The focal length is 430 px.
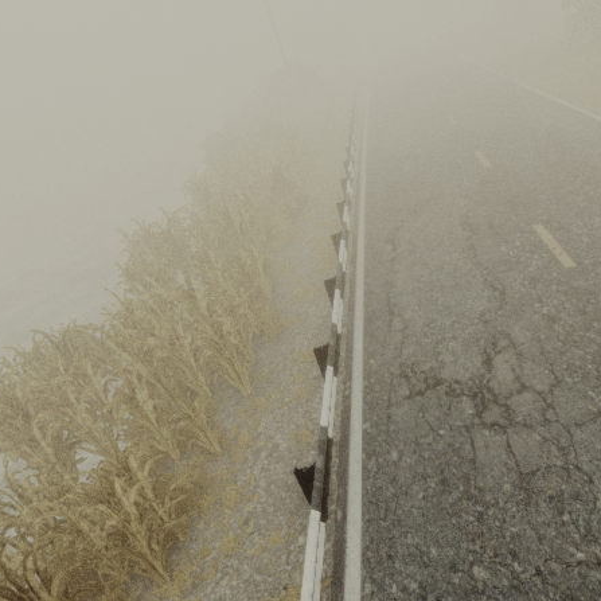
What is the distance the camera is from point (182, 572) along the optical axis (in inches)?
199

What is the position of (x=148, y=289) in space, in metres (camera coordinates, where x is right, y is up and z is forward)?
(-3.39, 0.24, 9.62)

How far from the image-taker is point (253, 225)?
13010 mm

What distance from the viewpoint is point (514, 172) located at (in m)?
11.2

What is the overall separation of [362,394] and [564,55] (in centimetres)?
2351

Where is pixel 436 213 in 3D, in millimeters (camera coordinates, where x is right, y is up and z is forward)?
(3351, 2159, 10604)

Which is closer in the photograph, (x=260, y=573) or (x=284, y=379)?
(x=260, y=573)

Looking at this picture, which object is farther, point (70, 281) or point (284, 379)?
point (70, 281)

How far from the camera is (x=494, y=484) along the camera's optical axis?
4546 mm

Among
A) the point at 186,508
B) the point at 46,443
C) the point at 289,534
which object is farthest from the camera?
the point at 46,443

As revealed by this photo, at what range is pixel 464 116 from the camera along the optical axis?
17.5 meters

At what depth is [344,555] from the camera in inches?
177

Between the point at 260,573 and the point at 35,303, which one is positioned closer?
the point at 260,573

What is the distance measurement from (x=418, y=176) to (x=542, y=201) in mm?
4441

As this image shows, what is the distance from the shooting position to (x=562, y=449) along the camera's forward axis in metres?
4.61

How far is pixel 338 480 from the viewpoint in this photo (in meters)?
5.38

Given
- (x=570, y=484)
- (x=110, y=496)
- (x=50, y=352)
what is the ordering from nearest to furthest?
1. (x=570, y=484)
2. (x=110, y=496)
3. (x=50, y=352)

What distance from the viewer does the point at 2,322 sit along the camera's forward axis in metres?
15.4
